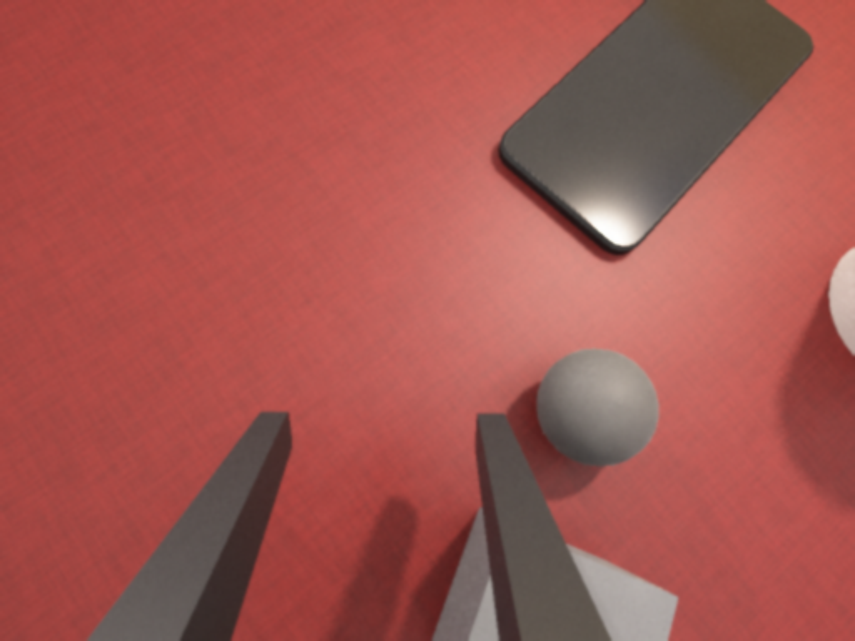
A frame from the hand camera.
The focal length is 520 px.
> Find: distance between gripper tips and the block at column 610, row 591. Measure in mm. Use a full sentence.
The gap from the gripper tips to the block at column 610, row 591 is around 74 mm.
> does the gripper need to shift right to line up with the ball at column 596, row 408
Yes
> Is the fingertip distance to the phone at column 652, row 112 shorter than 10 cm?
No
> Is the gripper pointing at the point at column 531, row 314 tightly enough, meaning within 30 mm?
No
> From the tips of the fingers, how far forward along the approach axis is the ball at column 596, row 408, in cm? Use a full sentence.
Only counting the approach direction, the ball at column 596, row 408 is forward of the fingertip plane by 1.3 cm.
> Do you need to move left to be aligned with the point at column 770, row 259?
No
